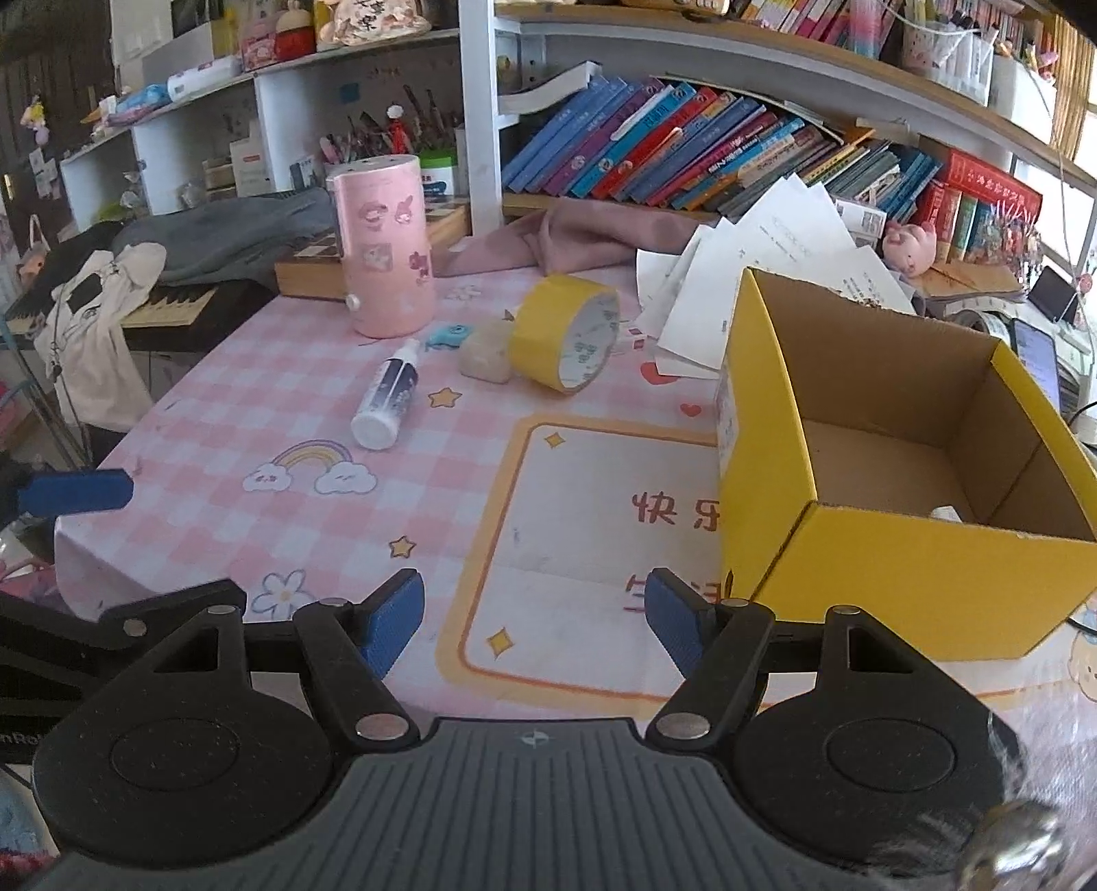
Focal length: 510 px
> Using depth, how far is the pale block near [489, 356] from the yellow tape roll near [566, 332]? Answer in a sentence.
It comes to 0.076m.
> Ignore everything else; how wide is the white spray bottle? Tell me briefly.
Somewhere near 0.031m.
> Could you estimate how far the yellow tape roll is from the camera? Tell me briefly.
0.344m from the camera.
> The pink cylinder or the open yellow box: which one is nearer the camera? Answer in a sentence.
Pretty sure it's the open yellow box.
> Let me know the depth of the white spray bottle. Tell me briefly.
About 0.347m from the camera.
